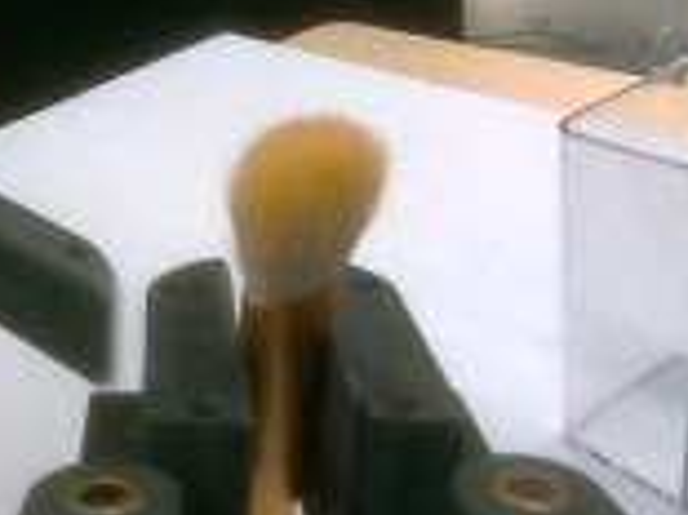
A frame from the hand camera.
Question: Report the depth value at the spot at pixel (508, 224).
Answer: 417mm

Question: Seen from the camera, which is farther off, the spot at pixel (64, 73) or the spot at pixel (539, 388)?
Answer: the spot at pixel (64, 73)

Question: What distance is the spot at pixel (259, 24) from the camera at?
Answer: 1257mm

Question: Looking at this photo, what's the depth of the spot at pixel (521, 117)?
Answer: 501mm

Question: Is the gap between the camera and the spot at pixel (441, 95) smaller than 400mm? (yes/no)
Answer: no

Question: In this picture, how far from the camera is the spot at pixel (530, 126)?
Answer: 493mm

